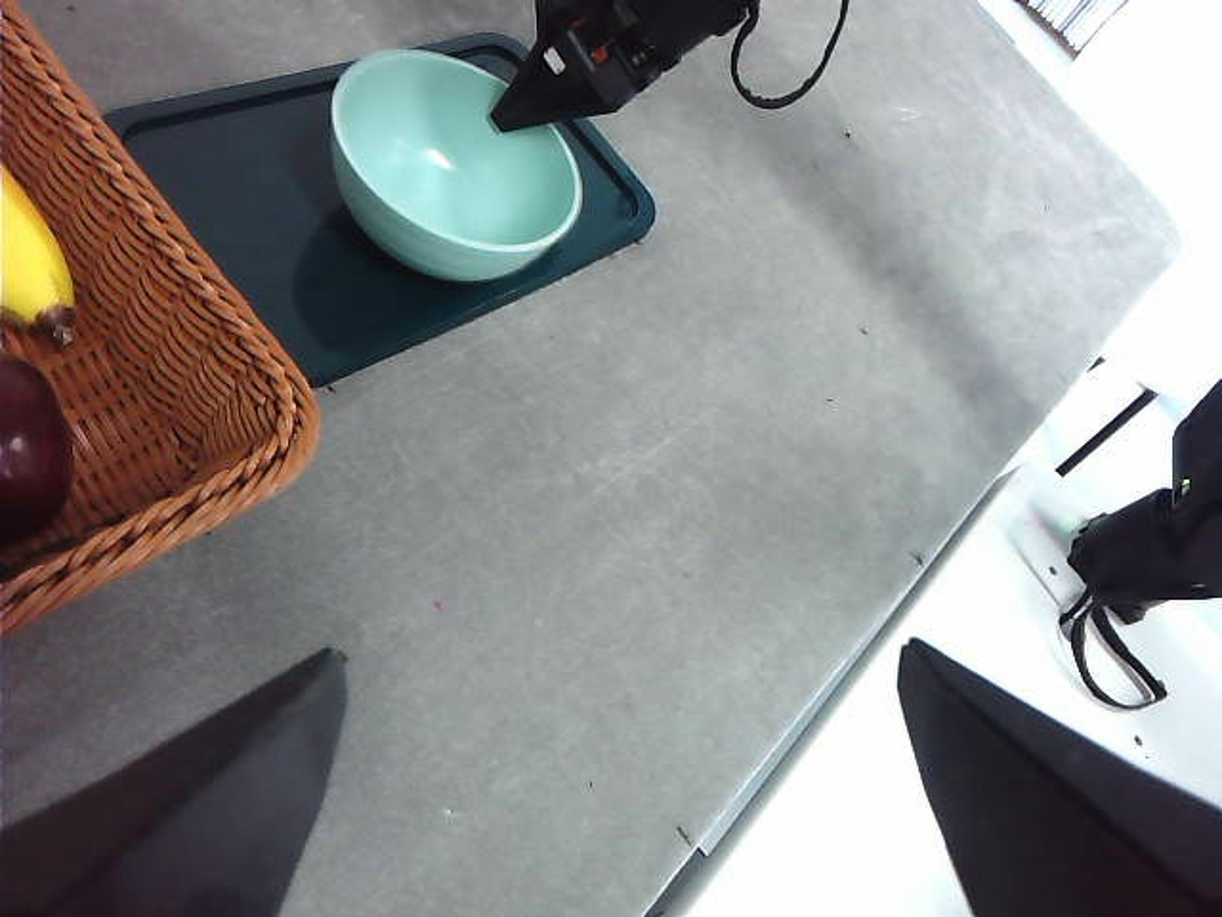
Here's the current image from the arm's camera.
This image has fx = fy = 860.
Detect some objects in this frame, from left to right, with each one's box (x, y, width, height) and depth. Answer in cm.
brown wicker basket: [0, 0, 319, 632], 33.7 cm
yellow banana: [0, 164, 74, 182], 30.9 cm
dark red apple: [0, 353, 73, 191], 27.8 cm
dark green tray: [107, 34, 548, 352], 42.5 cm

